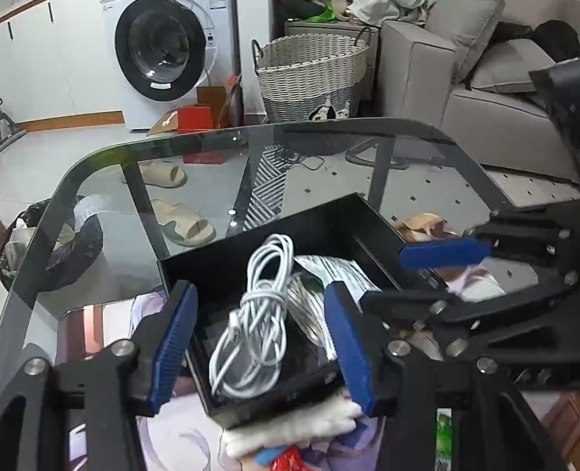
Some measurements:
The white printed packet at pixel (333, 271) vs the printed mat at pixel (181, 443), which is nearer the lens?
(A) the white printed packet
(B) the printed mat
(B)
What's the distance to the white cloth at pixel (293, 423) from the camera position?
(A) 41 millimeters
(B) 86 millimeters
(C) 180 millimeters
(C)
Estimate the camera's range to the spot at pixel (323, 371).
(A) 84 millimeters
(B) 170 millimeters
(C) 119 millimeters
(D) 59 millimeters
(B)
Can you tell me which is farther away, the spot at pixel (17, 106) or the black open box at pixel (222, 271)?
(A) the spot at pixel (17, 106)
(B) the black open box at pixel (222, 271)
(A)
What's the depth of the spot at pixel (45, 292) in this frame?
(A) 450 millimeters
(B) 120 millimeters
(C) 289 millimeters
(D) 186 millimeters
(C)
